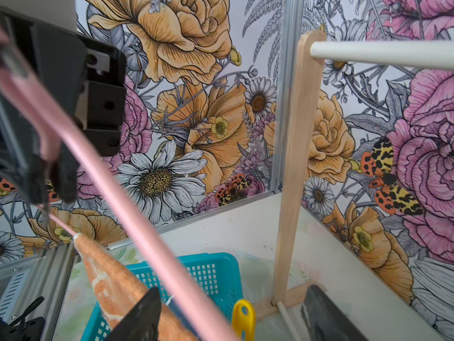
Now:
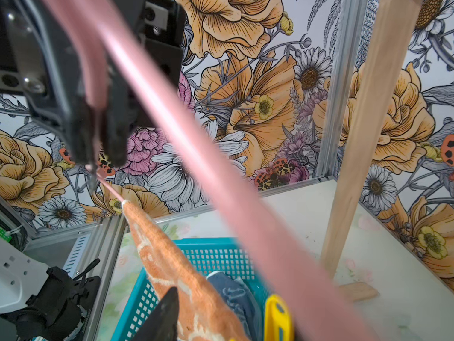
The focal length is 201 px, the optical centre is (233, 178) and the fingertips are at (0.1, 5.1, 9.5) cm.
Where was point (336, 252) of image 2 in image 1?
[287, 257]
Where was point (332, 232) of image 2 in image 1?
[281, 240]
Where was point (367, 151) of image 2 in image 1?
[301, 169]
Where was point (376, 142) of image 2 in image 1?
[306, 162]
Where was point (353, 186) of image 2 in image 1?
[294, 198]
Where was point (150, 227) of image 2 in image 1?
[107, 260]
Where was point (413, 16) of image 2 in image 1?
[319, 71]
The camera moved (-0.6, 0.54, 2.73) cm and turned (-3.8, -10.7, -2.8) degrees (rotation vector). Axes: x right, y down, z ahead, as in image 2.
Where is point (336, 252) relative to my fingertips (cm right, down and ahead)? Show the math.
In image 1: (287, 257)
Lens distortion: small
Corrected for the turn = (287, 257) rotated by (3.8, 10.7, 2.8) degrees = (324, 250)
Shift in x = 324 − 336 = -12 px
Pixels from centre = 324 − 233 = 91 px
Depth = (focal length × move right − pixels from centre × move ahead) / shift = (201 × (-0.6) − 91 × 2.73) / (-12) = (-120.6 − 248.43) / (-12) = -369.03 / (-12) = 30.8 cm
Right of the camera ≈ 15.8 cm
Down from the camera ≈ 10.4 cm
Offset = (right, down, depth) − fingertips = (15.8, 10.4, 30.8) − (0.1, 5.1, 9.5) = (15.7, 5.3, 21.3) cm
If I closed now, would that point be between the fingertips? no
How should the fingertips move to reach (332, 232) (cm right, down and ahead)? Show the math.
In image 1: (281, 240)
Lens distortion: small
Corrected for the turn = (281, 240) rotated by (3.8, 10.7, 2.8) degrees = (319, 232)
Shift in x = 319 − 332 = -13 px
Pixels from centre = 319 − 233 = 86 px
Depth = (focal length × move right − pixels from centre × move ahead) / shift = (201 × (-0.6) − 86 × 2.73) / (-13) = (-120.6 − 234.78) / (-13) = -355.38 / (-13) = 27.3 cm
Right of the camera ≈ 13.5 cm
Down from the camera ≈ 6.8 cm
Offset = (right, down, depth) − fingertips = (13.5, 6.8, 27.3) − (0.1, 5.1, 9.5) = (13.4, 1.7, 17.8) cm
If I closed now, would that point be between the fingertips? no
